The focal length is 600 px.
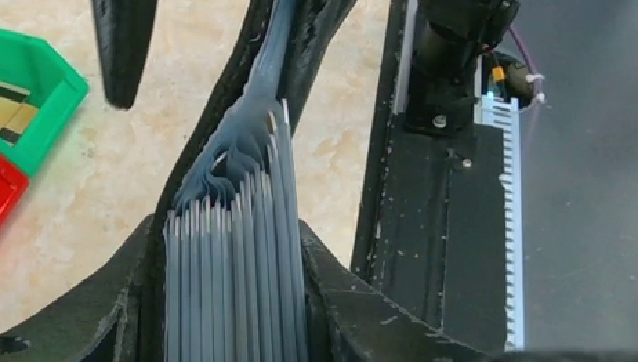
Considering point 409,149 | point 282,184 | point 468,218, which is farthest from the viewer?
point 409,149

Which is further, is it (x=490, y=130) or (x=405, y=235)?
(x=490, y=130)

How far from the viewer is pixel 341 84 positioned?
2.162ft

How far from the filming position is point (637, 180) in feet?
2.070

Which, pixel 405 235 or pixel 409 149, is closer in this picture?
pixel 405 235

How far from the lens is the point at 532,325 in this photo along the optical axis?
0.526 m

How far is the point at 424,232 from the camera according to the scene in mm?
563

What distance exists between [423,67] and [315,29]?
1.796 ft

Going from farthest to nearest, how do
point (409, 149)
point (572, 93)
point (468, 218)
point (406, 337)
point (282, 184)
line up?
point (572, 93)
point (409, 149)
point (468, 218)
point (282, 184)
point (406, 337)

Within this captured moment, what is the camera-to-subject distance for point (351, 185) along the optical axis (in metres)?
0.585

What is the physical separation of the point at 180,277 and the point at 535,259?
0.512 metres

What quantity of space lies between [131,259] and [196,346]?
0.026 meters

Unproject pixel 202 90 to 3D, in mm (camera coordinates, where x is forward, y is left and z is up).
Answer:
(626, 126, 97)

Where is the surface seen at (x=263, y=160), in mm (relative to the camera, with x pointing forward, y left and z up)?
(110, 11, 4)

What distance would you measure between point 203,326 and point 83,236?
458 millimetres

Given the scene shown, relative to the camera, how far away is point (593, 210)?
1.978ft

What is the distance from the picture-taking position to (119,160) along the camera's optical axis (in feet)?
1.838

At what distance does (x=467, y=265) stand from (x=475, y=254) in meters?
0.014

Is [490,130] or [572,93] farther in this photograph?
[572,93]

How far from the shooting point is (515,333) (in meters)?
0.519

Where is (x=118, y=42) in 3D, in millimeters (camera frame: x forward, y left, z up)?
(124, 44, 30)

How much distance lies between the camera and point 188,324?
96 millimetres
